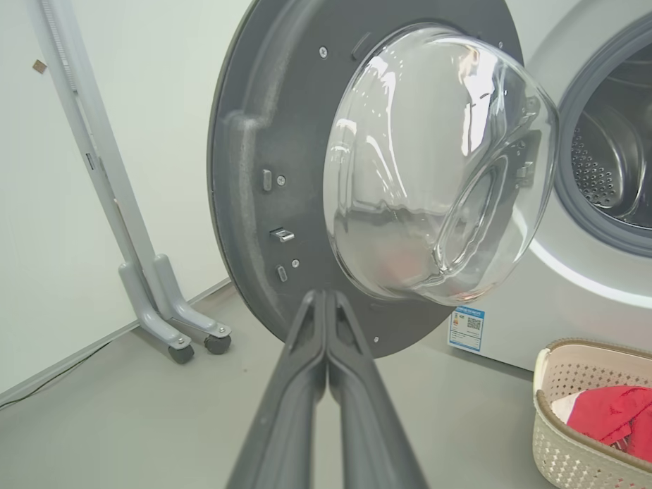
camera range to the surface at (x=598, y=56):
46.1 centimeters
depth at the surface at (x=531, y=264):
57.6 centimeters
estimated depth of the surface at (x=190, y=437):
51.1 centimeters
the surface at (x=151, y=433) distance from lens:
50.7 centimeters
